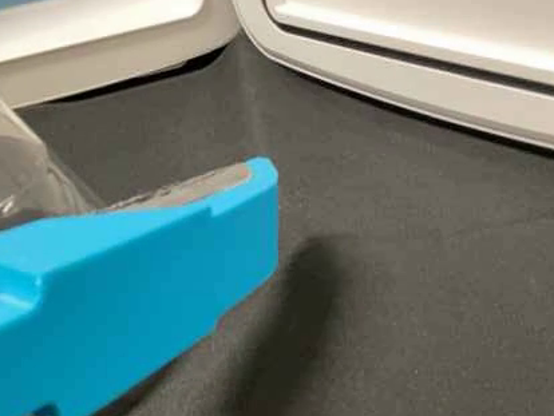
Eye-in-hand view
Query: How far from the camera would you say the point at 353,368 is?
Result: Roughly 0.17 m.
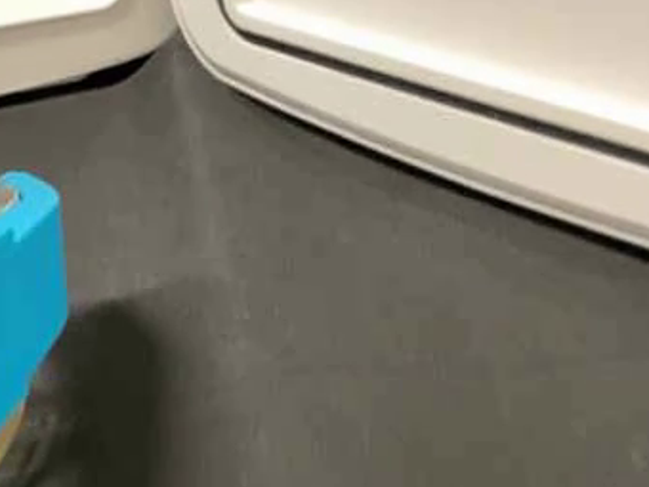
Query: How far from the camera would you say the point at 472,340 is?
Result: Roughly 0.21 m.
